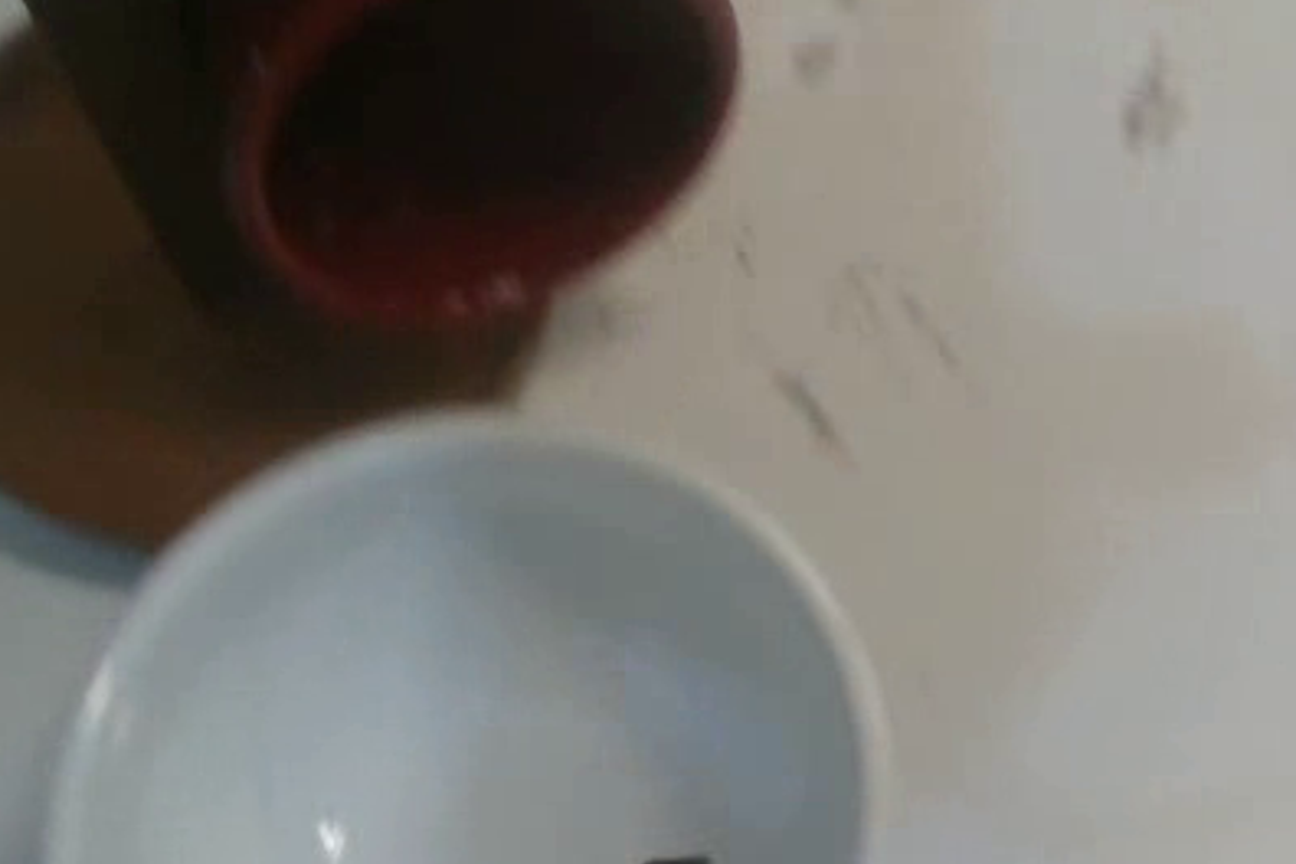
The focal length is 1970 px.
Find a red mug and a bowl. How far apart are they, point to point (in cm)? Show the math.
Red mug: pixel (472, 57), depth ≈ 42.1 cm
Bowl: pixel (427, 767), depth ≈ 39.7 cm
Gap across the image ≈ 14.9 cm
Depth gap = 42.1 - 39.7 = 2.4 cm
Straight-line distance = √(gap across the image² + depth gap²) = √(14.9² + 2.4²) = 15.1 cm
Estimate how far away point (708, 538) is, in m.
0.378
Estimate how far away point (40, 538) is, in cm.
43.1
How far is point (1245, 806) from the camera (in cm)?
41.0
